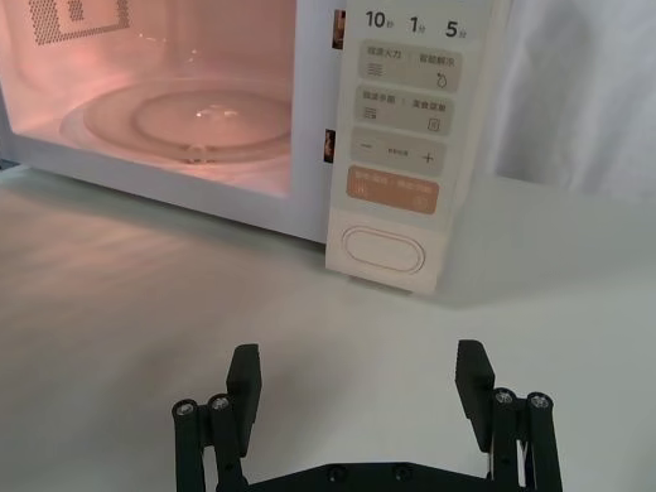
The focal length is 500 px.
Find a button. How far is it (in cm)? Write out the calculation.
Location: (374, 246)
Edges: (342, 239), (423, 260)
Size in the image = sqrt((423 - 342)^2 + (260 - 239)^2) = 84 px
Real size ≈ 5.7 cm
Depth = focal length * real size / size in the image = 500 * 5.7 / 84 = 33.9 cm
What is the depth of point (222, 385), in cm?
28.5
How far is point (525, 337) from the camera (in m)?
0.338
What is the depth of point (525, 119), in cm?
60.8
